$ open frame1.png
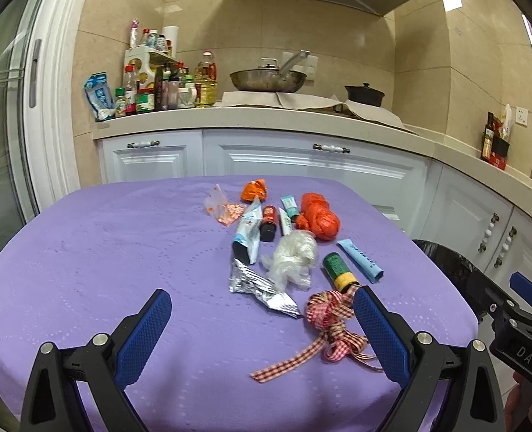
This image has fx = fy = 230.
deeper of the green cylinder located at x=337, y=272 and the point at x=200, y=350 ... the green cylinder located at x=337, y=272
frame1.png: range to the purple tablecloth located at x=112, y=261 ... 238 mm
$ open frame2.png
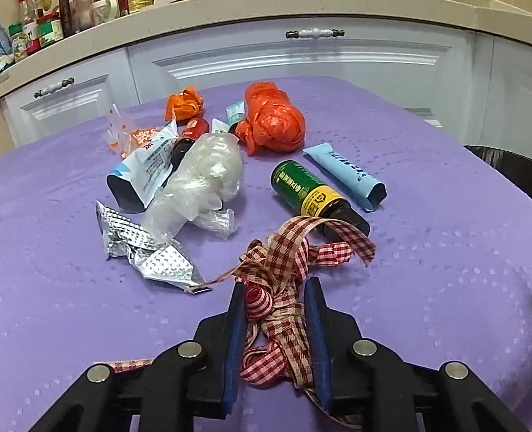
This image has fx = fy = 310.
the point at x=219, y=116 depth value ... 350 mm
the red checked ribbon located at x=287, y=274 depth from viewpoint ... 118 mm
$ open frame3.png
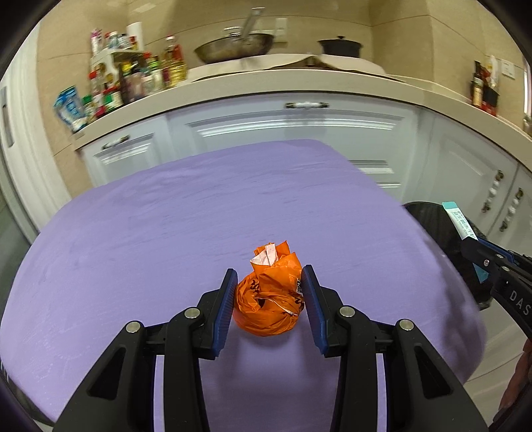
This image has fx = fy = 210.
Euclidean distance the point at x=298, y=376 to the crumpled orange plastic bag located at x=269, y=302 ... 66 mm
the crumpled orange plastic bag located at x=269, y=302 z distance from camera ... 100 mm
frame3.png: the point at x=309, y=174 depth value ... 307 mm
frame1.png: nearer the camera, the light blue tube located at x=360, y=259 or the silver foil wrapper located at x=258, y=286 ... the silver foil wrapper
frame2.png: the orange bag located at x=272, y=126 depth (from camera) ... 223 mm
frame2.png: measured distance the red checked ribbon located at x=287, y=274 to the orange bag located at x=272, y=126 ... 139 mm
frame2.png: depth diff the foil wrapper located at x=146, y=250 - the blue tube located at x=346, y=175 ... -38 mm
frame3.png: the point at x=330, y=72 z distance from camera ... 403 mm
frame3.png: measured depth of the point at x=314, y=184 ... 282 mm
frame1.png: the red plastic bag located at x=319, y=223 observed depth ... 300 mm
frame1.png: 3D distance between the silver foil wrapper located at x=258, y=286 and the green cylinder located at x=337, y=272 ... 88 mm
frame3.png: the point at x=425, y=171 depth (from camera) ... 538 mm
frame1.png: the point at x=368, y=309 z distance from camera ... 95 mm
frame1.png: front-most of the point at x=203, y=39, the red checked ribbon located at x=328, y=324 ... the red checked ribbon located at x=328, y=324
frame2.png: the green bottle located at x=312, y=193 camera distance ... 165 mm
